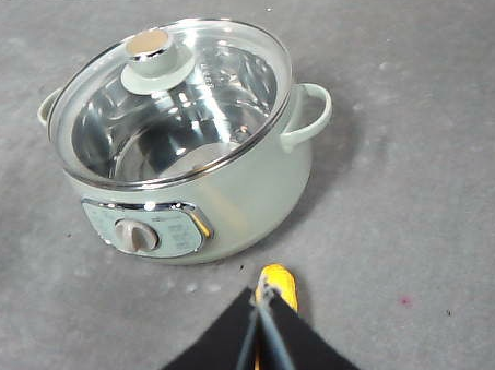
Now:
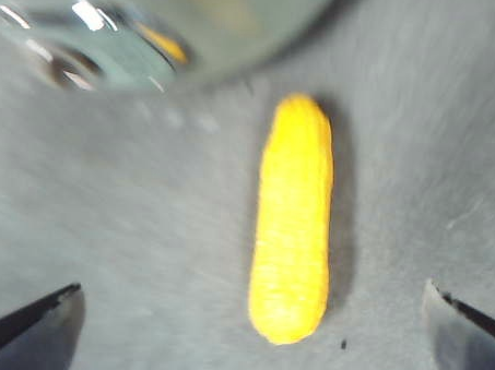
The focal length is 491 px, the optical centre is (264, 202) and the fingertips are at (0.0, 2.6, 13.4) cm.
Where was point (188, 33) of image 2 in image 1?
[212, 219]
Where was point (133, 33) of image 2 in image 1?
[185, 214]
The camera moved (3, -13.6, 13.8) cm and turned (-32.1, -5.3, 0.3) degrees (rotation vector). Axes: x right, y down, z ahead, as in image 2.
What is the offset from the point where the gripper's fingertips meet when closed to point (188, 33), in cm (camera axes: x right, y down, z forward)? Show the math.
Match in image 1: (212, 219)
Lens distortion: small
With the camera's turn undone = (212, 219) rotated by (32.1, 5.3, -0.3) degrees = (254, -82)
Shift in y = -82 - 33 = -115 px
Pixels from centre = -82 - 202 = -284 px
Depth = (focal length * move down - pixels from centre * move ahead) / shift = (491 * (-13.6) - (-284) * 13.8) / (-115) = (-6677.6 - (-3919.2)) / (-115) = -2758.4 / (-115) = 24.0 cm
Right of the camera = (x - centre x) * depth / focal length = (188 - 264) * 24.0 / 491 = -3.7 cm
Down from the camera = (y - centre y) * depth / focal length = (33 - 202) * 24.0 / 491 = -8.3 cm
Offset = (right, down, depth) - fingertips = (-3.7, -8.3, 24.0) - (0.0, 2.6, 13.4) = (-3.7, -10.9, 10.6) cm
Would closing now pinch that exact spot? no
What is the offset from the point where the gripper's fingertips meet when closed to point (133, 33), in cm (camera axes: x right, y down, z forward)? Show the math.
Match in image 1: (185, 214)
Lens distortion: small
With the camera's turn undone = (185, 214) rotated by (32.1, 5.3, -0.3) degrees = (223, -88)
Shift in y = -88 - 33 = -121 px
Pixels from centre = -88 - 202 = -290 px
Depth = (focal length * move down - pixels from centre * move ahead) / shift = (491 * (-13.6) - (-290) * 13.8) / (-121) = (-6677.6 - (-4002)) / (-121) = -2675.6 / (-121) = 22.1 cm
Right of the camera = (x - centre x) * depth / focal length = (133 - 264) * 22.1 / 491 = -5.9 cm
Down from the camera = (y - centre y) * depth / focal length = (33 - 202) * 22.1 / 491 = -7.6 cm
Offset = (right, down, depth) - fingertips = (-5.9, -7.6, 22.1) - (0.0, 2.6, 13.4) = (-5.9, -10.2, 8.7) cm
Would closing now pinch that exact spot? no
